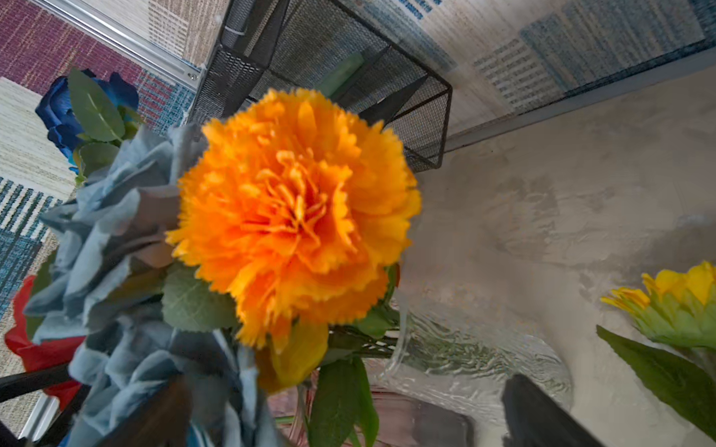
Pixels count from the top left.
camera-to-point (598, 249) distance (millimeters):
339
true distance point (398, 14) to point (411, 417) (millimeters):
427
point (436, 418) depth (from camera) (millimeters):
346
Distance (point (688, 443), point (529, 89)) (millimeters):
374
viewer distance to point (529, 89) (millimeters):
456
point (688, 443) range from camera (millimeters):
252
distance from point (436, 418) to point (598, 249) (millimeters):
222
